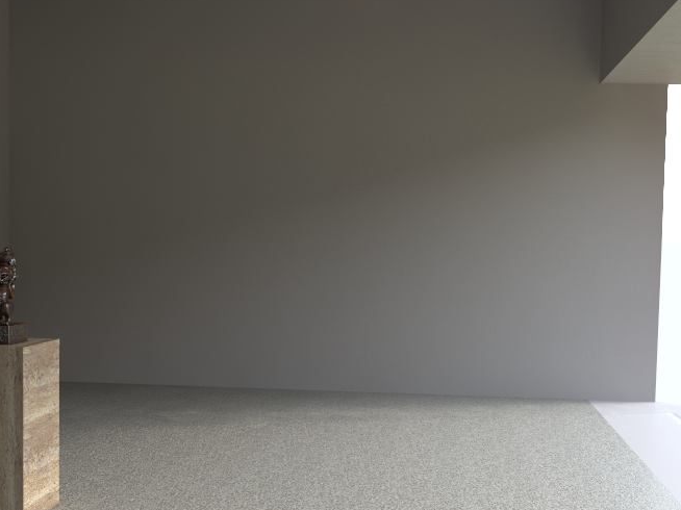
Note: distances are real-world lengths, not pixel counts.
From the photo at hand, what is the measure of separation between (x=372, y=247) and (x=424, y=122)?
998mm

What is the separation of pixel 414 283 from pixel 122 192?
2.33m

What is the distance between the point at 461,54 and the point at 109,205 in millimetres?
2878

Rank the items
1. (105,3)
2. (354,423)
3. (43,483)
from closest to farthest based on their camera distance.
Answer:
(43,483) → (354,423) → (105,3)

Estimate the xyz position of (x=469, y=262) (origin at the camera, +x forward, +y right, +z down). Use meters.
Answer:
(6.82, 0.95, 0.06)

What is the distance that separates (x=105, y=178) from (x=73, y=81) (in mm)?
768

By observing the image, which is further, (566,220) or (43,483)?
(566,220)

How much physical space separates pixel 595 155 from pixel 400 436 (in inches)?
107

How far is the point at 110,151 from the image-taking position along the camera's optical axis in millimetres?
7129

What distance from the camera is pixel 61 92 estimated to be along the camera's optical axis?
7170mm

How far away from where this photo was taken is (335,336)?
273 inches

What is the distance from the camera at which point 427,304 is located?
22.5 ft

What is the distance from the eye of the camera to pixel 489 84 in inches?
267

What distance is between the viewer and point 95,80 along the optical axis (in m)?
7.14

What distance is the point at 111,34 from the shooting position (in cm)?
712

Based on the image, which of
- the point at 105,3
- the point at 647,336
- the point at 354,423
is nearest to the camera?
the point at 354,423

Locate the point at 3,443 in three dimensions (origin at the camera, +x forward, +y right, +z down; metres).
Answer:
(3.55, -1.28, 0.72)

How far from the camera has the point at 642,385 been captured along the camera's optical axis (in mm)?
6681

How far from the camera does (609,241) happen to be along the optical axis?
6699mm

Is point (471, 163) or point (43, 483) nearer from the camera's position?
point (43, 483)

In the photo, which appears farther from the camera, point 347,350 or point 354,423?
point 347,350

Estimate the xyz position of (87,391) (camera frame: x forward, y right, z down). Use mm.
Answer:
(6726, -1824, 993)

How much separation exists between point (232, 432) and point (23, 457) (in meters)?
1.94
